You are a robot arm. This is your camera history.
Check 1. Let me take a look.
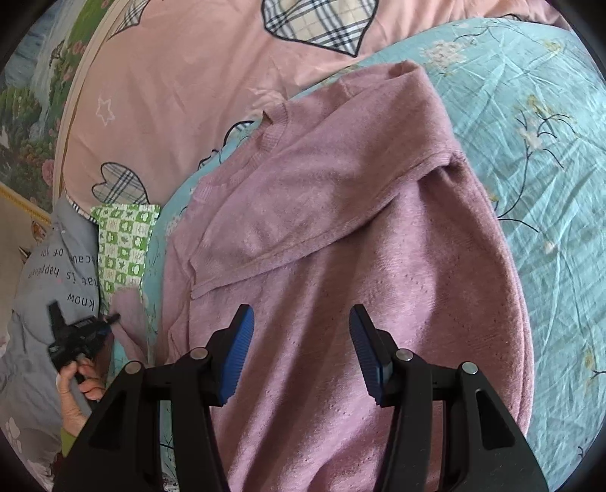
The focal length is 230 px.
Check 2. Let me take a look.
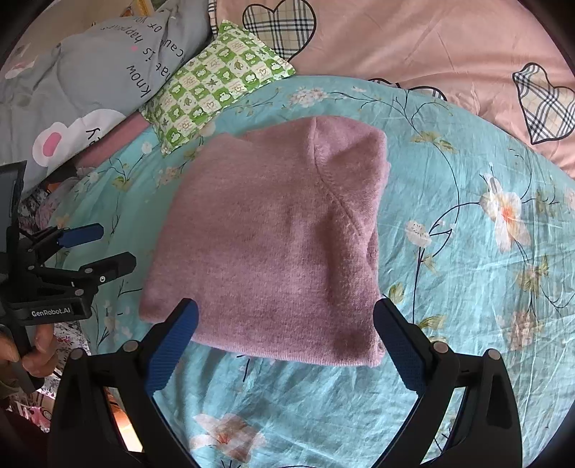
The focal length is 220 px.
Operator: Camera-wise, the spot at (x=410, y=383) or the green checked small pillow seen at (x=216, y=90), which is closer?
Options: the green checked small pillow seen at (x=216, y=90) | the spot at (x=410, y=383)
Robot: the spot at (x=410, y=383)
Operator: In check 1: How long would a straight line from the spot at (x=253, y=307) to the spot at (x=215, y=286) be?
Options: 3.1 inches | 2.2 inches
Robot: 3.1 inches
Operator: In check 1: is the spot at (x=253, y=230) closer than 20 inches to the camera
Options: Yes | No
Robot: Yes
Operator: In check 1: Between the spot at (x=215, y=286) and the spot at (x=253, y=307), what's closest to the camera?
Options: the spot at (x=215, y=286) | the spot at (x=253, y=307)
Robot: the spot at (x=253, y=307)
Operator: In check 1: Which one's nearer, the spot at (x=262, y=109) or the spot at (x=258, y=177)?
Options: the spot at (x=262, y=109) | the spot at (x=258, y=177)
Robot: the spot at (x=258, y=177)
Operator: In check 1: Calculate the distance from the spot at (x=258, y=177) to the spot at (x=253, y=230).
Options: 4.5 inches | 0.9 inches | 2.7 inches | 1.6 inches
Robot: 2.7 inches
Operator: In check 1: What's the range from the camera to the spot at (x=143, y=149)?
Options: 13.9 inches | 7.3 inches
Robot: 13.9 inches
